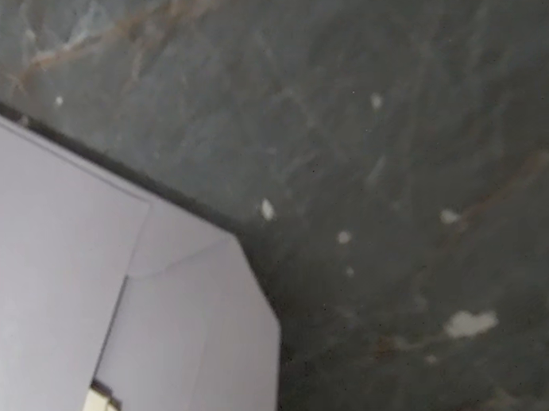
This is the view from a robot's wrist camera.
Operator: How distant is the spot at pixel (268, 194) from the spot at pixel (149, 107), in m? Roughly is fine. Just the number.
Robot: 0.02
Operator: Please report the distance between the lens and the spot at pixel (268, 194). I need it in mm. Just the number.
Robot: 78
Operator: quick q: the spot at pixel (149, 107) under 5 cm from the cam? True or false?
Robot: False.
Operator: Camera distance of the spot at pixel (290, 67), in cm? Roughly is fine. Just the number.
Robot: 7
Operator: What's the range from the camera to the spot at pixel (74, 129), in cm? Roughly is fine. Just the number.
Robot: 9
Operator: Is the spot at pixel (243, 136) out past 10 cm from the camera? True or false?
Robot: False.
